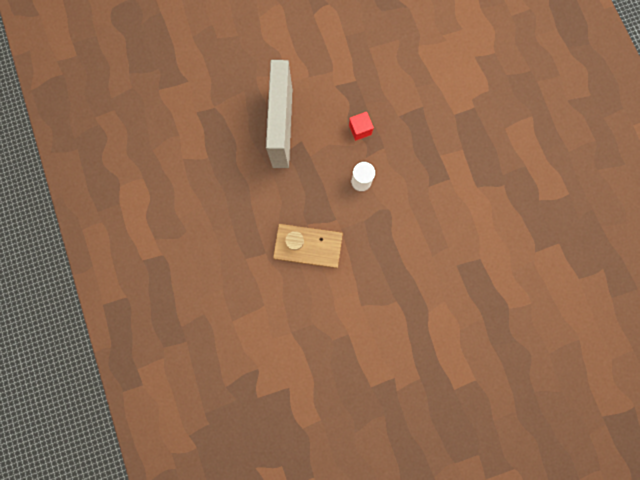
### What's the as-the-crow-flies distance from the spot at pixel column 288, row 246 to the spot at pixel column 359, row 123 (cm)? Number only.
17.7

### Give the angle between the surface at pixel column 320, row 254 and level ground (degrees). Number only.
0

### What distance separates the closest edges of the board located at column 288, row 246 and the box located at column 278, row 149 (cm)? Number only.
7.4

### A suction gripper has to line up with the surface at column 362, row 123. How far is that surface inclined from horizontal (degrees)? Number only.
0

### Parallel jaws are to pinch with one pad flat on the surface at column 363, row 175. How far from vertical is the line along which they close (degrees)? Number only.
1

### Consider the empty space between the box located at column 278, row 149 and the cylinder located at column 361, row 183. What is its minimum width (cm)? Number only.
8.2

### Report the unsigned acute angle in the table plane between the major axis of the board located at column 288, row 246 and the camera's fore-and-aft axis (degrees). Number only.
80

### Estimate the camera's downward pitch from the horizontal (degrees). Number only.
81

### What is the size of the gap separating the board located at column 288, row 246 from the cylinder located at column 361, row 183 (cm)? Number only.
5.9

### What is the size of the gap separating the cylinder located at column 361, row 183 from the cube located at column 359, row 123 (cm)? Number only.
4.2

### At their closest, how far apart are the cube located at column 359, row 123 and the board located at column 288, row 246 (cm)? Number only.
12.3

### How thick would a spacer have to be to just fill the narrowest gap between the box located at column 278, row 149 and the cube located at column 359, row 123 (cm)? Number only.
7.5

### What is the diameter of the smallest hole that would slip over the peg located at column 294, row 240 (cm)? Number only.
2.2

